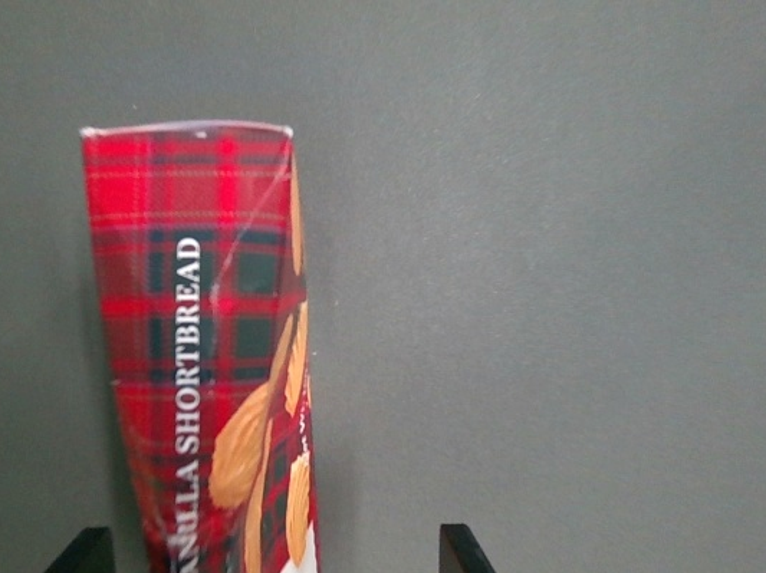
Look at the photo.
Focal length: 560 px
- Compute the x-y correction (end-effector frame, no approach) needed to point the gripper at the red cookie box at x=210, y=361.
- Left: 0.3 inches / up: 2.3 inches.
